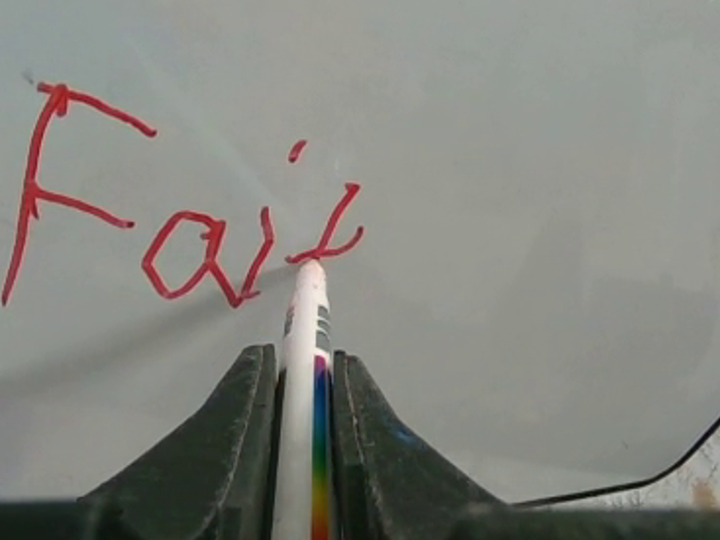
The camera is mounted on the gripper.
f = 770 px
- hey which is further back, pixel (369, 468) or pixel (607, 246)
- Pixel (607, 246)
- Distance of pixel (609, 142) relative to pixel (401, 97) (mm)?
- 80mm
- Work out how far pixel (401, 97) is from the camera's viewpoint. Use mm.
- 190mm
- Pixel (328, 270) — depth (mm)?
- 219mm
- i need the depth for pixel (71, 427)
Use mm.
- 210mm
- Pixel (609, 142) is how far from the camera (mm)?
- 237mm
